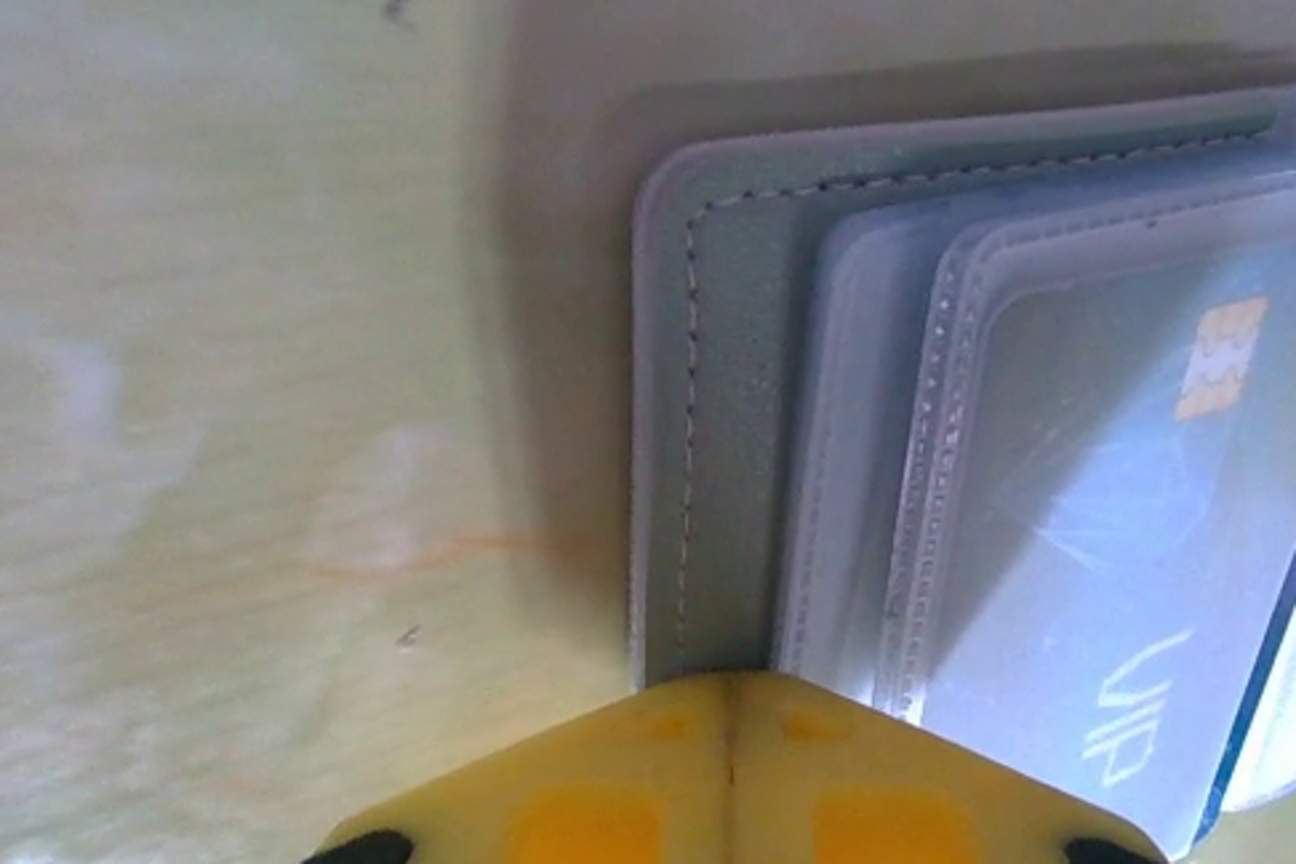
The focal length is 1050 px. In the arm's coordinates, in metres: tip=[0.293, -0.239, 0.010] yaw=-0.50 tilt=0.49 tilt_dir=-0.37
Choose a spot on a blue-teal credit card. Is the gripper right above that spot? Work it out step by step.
Blue-teal credit card: at (1148, 500)
Going straight down, the gripper lands at: (732, 662)
Gap right in the picture ≈ 0.038 m
Gap up in the picture ≈ 0.012 m
Picture right, in the arm's axes = (cos(yaw), sin(yaw)) = (cos(-0.50), sin(-0.50)) = (0.878, -0.479)
Picture up, in the arm's axes = (-sin(yaw), cos(yaw)) = (0.479, 0.878)
Move = gap right × picture right + gap up × picture up = 0.038 × (0.878, -0.479) + 0.012 × (0.479, 0.878) = (0.039, -0.008) m
New position = tip + move = (0.293, -0.239) + (0.039, -0.008) = (0.332, -0.247) m
Length of the move = √(0.039² + (-0.008)²) = 0.040 m
Lined up (within 0.02 m)? 0.040 ≥ 0.02, so no
